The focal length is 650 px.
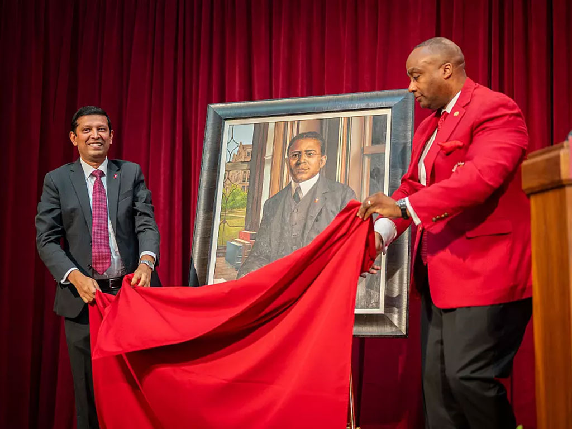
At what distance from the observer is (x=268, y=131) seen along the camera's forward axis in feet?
10.8

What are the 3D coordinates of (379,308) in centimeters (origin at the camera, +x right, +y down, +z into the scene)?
(41, 41, 285)

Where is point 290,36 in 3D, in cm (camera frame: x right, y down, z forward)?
(3, -109, 394)

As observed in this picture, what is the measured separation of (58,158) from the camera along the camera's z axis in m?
4.28

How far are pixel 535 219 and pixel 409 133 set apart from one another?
1519 millimetres

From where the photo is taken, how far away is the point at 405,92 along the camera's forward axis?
3041 mm

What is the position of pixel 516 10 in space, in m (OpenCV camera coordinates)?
(1.22, -1.08, 3.42)

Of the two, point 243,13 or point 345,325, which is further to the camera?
point 243,13

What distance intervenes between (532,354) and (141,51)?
2.99m

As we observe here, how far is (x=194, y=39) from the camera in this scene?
4.12 meters

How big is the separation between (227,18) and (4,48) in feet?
5.16

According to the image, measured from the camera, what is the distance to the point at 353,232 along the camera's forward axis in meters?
2.42

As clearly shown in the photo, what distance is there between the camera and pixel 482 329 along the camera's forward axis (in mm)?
2166

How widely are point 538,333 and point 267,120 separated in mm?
2096

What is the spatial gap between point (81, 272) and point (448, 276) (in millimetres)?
1657

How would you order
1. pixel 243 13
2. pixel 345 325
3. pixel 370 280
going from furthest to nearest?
1. pixel 243 13
2. pixel 370 280
3. pixel 345 325

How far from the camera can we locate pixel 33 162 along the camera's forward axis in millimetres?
4262

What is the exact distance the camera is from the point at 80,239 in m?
3.02

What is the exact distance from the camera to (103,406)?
2562mm

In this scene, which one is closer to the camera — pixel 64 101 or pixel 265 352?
pixel 265 352

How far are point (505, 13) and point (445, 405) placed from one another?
2.19 m

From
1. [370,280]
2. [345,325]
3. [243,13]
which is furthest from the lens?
[243,13]

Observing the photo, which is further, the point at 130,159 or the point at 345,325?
the point at 130,159
